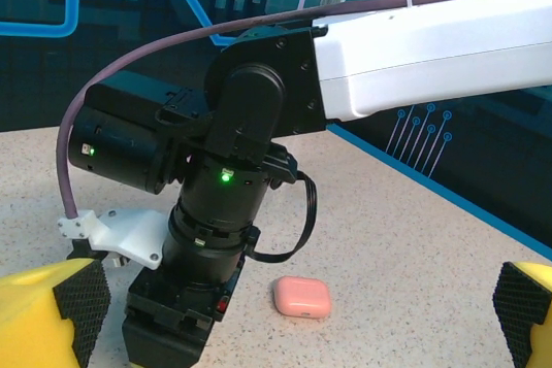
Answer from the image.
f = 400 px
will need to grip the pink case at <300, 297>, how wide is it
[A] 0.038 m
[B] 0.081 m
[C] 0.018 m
[A]
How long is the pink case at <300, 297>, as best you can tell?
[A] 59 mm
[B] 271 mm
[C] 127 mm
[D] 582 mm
[A]
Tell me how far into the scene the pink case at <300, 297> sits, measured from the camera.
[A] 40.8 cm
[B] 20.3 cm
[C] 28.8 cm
[A]
